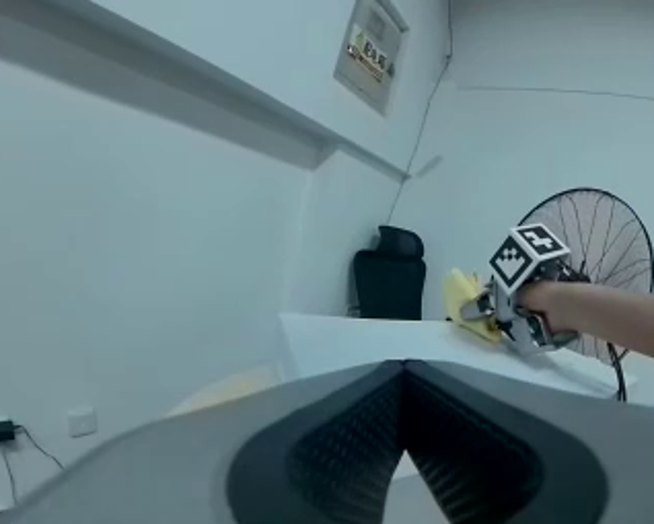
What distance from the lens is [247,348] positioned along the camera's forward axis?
4.442 ft

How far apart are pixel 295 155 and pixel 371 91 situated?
488 millimetres

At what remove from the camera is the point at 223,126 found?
1004 mm

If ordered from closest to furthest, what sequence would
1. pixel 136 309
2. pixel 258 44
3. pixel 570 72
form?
pixel 258 44
pixel 136 309
pixel 570 72

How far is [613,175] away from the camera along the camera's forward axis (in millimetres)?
1099

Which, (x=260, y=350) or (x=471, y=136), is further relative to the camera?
(x=471, y=136)

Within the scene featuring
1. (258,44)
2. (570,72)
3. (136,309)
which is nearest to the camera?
(258,44)

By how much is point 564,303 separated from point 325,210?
112.6 cm

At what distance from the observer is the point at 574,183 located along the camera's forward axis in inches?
48.50

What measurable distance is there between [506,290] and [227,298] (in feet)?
3.47

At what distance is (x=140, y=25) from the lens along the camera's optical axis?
1.920ft

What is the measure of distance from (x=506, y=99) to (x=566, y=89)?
0.35 meters

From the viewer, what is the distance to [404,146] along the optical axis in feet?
5.26

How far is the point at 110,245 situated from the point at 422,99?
1.70 meters

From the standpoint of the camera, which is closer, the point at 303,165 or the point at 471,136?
the point at 303,165

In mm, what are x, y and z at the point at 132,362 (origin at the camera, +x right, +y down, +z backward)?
(-644, 340, -984)

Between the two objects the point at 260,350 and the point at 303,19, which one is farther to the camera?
the point at 260,350

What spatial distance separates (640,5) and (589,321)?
2179 mm

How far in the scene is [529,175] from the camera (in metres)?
1.38

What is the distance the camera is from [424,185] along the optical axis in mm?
1766

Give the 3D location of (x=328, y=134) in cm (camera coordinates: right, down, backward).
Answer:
(-0.8, -52.6, -122.8)

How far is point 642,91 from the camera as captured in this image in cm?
94.2

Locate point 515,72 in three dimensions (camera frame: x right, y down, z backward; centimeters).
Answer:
(106.9, -110.2, -138.1)
